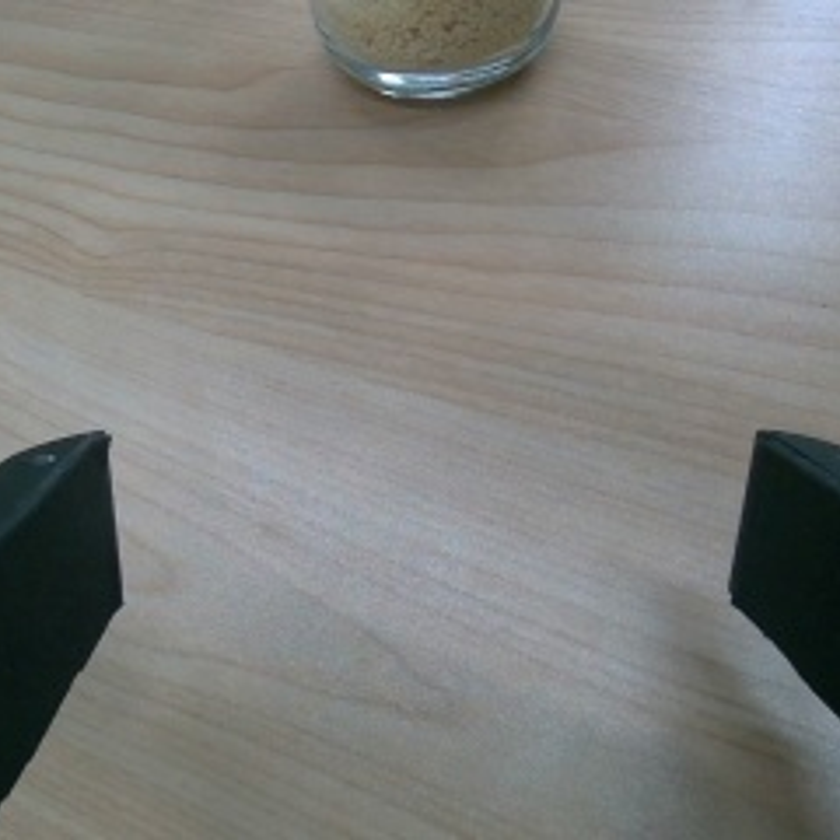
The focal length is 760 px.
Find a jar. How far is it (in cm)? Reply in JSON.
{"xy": [421, 47], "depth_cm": 16.6}
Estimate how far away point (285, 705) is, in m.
0.112
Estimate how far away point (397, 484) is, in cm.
12.9
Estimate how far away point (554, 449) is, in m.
0.129
